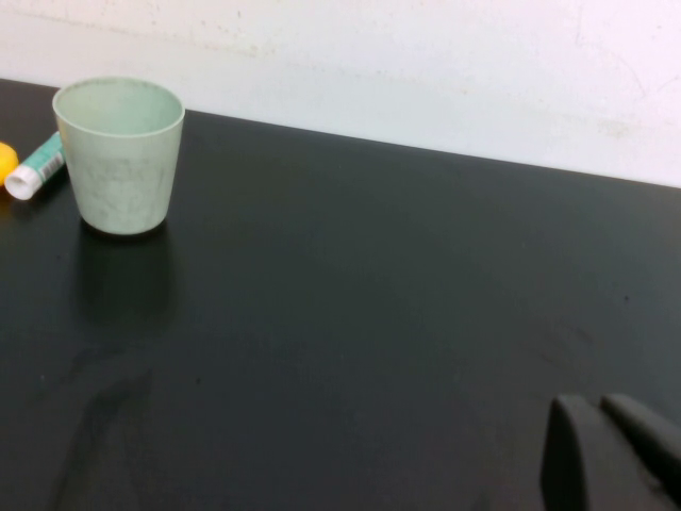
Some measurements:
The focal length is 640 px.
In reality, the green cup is 7 cm wide.
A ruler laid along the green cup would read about 11 cm.
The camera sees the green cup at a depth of 47 cm.
